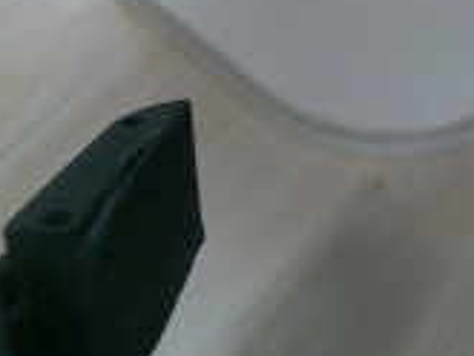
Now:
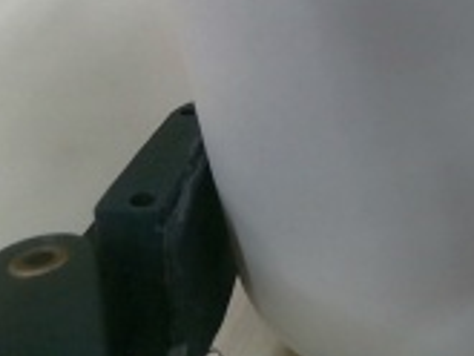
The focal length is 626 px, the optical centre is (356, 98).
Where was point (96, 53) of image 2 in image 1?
out of view
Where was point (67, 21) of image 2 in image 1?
out of view
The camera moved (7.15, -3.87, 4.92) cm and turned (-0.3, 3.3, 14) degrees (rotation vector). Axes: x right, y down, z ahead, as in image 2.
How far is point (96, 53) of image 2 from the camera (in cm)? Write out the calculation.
Match in image 1: out of view, so can't triangulate
Depth by eye ≈ 14.5 cm
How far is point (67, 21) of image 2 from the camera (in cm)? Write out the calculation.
Match in image 1: out of view, so can't triangulate
Depth by eye ≈ 15.0 cm
